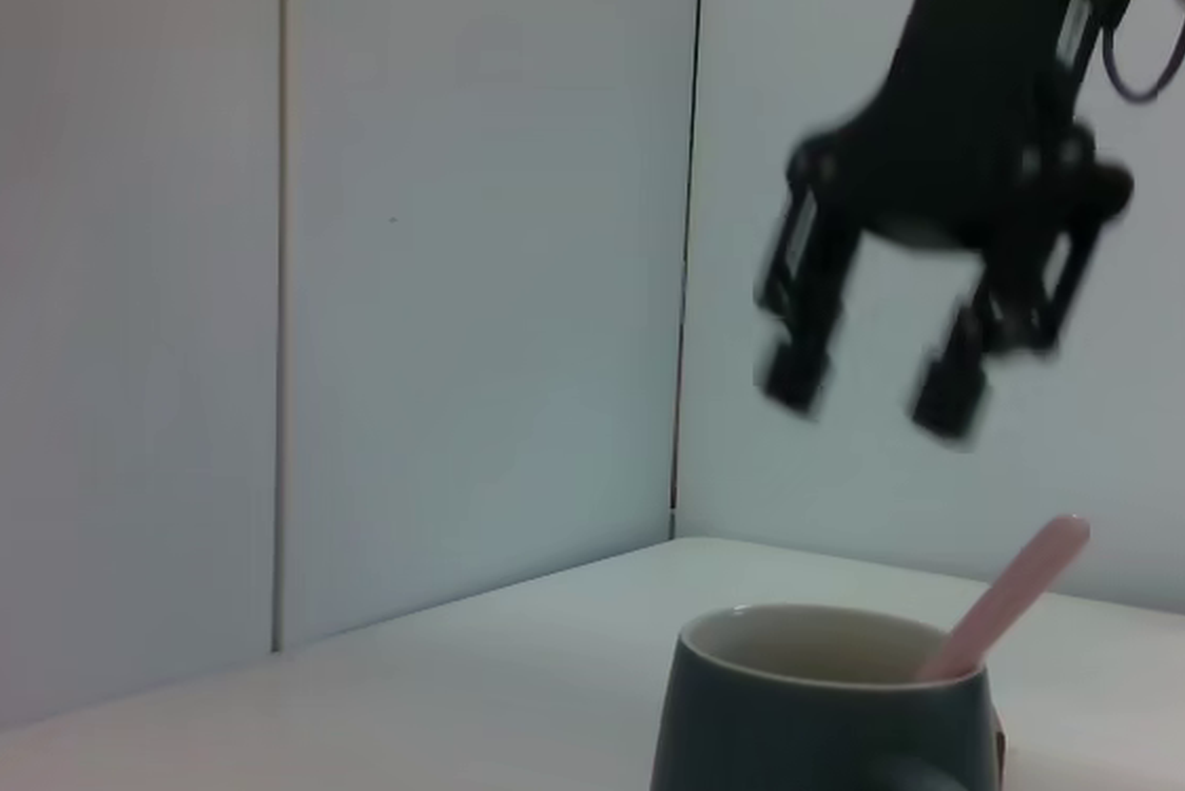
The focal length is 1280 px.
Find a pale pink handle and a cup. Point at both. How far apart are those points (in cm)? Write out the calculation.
Pale pink handle: at (981, 635), depth: about 31.6 cm
Cup: at (825, 787), depth: about 28.6 cm
Gap across the image: about 5.2 cm
Depth gap = 31.6 - 28.6 = 3.0 cm
Straight-line distance = sqrt(gap across the image^2 + depth gap^2) = sqrt(5.2^2 + 3.0^2) = 6.0 cm
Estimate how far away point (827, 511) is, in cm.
90.4
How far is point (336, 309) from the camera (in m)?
0.628
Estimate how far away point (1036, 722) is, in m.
0.563
